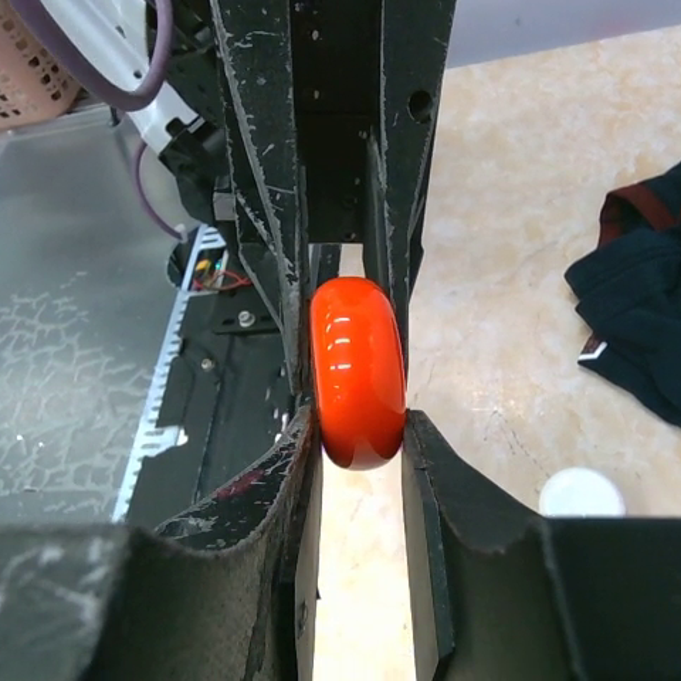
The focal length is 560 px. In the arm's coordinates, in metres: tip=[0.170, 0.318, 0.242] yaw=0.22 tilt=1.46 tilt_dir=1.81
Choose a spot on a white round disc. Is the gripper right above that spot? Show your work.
White round disc: pixel (580, 493)
Spot straight below the gripper: (370, 420)
Gap right in the image ≈ 0.084 m
Gap up in the image ≈ 0.044 m (as if seen from straight overhead; perspective puts the point's pixel below the landing spot)
Image right, in the arm's axes = (cos(yaw), sin(yaw)) = (cos(0.22), sin(0.22)) = (0.976, 0.218)
Image up, in the arm's axes = (-sin(yaw), cos(yaw)) = (-0.218, 0.976)
Move = gap right · image right + gap up · image up = 0.084 · (0.976, 0.218) + 0.044 · (-0.218, 0.976) = (0.072, 0.061) m
Target = tip + move = (0.170, 0.318) + (0.072, 0.061) = (0.242, 0.379) m
Distance to move = √(0.072² + 0.061²) = 0.094 m
Lined up (within 0.02 m)? 0.094 ≥ 0.02, so no
